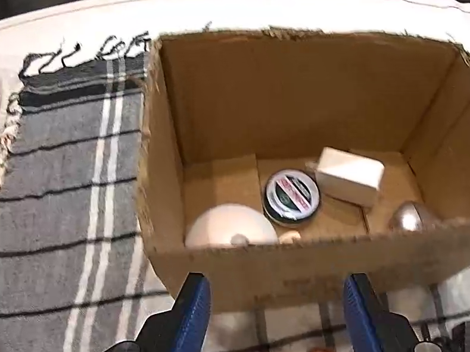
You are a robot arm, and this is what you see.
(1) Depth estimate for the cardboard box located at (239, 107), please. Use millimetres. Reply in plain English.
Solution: About 276 millimeters from the camera.
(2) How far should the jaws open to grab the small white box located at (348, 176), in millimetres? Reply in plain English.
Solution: Around 52 millimeters across.
